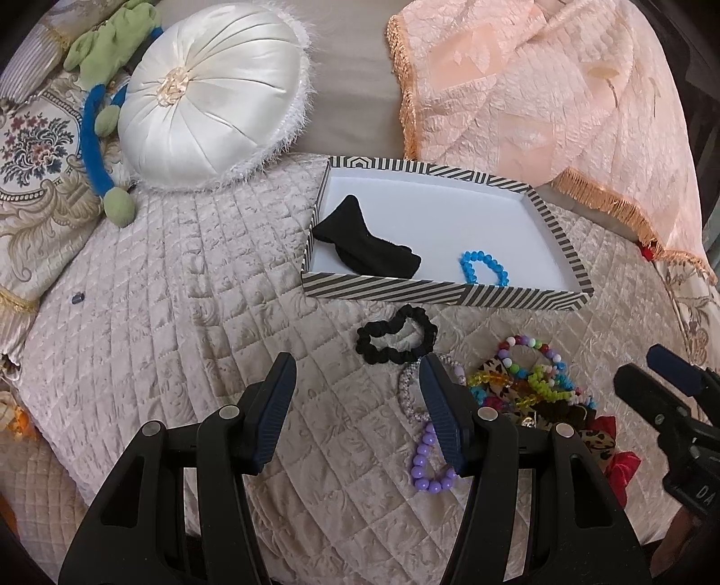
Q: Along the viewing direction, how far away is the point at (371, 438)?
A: I'd say 18.0cm.
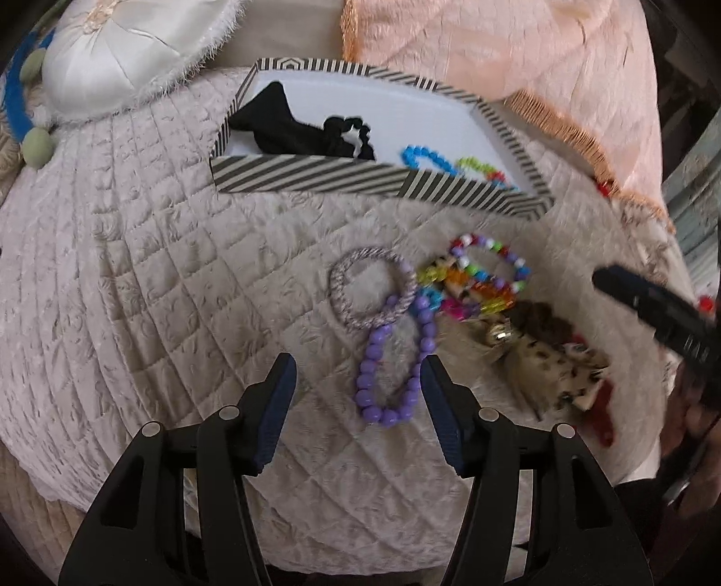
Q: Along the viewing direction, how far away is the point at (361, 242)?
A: I'd say 19.3cm.
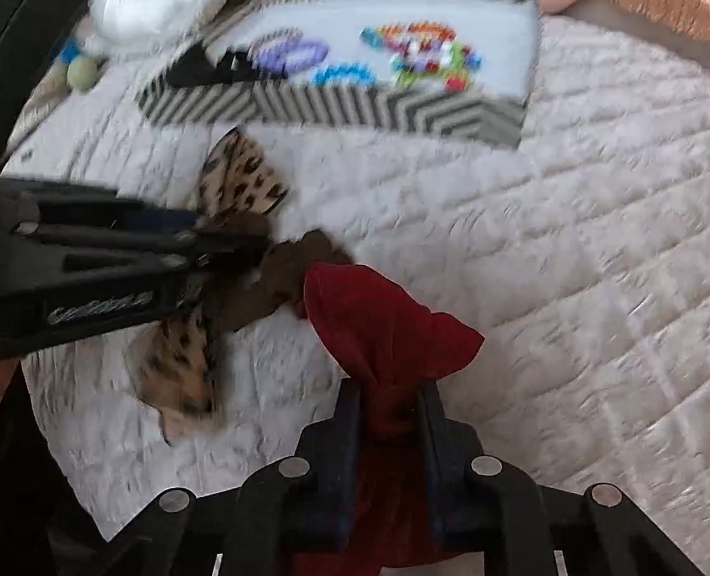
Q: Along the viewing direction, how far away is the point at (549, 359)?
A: I'd say 14.3cm.
